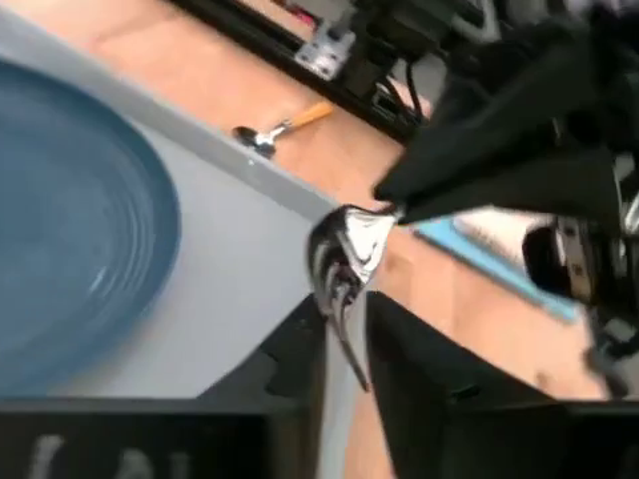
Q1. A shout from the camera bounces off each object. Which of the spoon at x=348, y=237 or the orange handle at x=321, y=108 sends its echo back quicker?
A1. the spoon

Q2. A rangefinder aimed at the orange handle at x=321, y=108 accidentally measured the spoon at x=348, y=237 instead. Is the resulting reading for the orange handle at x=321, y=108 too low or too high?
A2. too low

